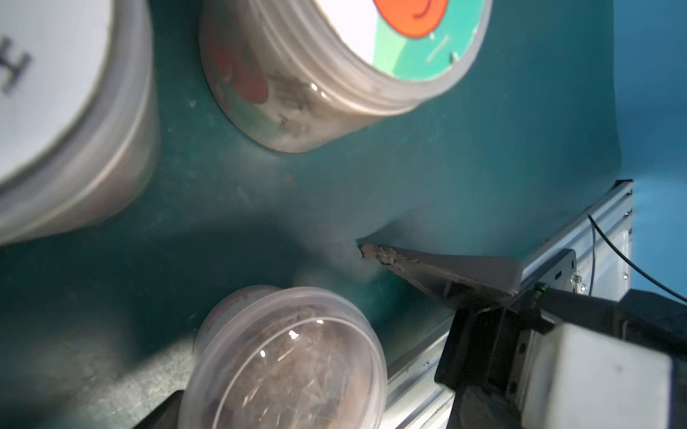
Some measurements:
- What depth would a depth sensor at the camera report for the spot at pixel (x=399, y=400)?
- That's 207 mm.
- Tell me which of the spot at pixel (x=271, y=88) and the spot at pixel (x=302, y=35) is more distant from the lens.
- I think the spot at pixel (x=271, y=88).
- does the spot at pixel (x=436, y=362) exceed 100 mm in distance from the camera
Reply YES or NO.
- YES
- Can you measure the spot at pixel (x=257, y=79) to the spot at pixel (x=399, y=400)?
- Just about 225 mm.
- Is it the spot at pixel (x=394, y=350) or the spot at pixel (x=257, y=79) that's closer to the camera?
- Pretty sure it's the spot at pixel (x=257, y=79).
